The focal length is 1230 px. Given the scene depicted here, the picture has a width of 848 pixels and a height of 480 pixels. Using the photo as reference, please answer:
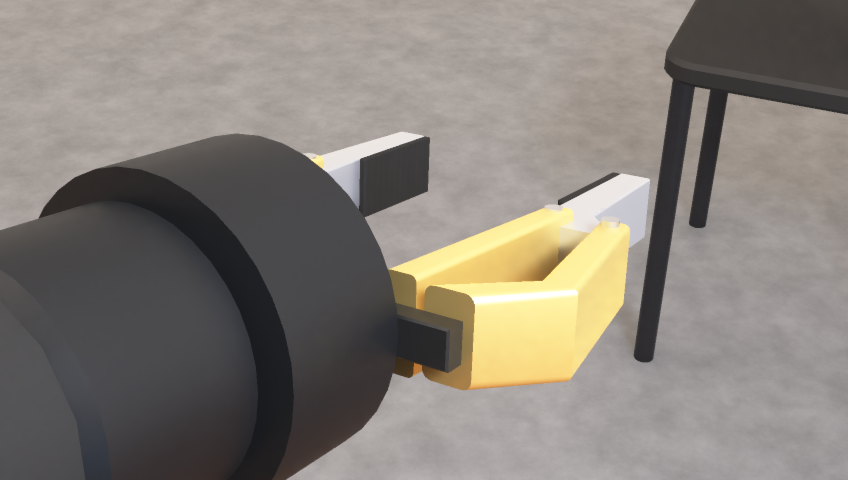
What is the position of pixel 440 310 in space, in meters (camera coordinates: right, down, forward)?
(0.003, 0.014, 0.250)

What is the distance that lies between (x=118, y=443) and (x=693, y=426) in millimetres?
1486

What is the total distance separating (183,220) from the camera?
0.743 ft

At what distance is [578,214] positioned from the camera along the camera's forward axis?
30.5 cm

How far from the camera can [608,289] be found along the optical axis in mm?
278

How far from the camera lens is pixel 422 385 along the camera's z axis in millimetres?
1670

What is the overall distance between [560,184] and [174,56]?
900 mm

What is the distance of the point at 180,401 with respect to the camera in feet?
0.677

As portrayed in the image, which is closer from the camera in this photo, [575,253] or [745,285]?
[575,253]

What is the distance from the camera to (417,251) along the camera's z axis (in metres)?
1.943

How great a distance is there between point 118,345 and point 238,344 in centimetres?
2.6

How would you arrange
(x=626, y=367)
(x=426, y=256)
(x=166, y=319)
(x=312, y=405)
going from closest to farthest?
(x=166, y=319) → (x=312, y=405) → (x=426, y=256) → (x=626, y=367)

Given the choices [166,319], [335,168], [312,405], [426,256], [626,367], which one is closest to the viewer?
[166,319]

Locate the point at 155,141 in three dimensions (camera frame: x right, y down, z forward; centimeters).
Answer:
(-48.8, -17.9, 222.9)

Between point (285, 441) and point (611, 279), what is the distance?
91mm

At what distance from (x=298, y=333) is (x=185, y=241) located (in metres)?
0.026

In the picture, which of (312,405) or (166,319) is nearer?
(166,319)

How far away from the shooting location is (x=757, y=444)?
158.3cm

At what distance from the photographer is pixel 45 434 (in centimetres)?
18.6

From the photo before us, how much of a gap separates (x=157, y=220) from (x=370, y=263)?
4.3cm

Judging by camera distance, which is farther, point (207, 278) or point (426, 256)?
point (426, 256)

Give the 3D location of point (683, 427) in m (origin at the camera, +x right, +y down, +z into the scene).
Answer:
(0.340, 0.246, 1.608)

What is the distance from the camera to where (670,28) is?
2.698 m
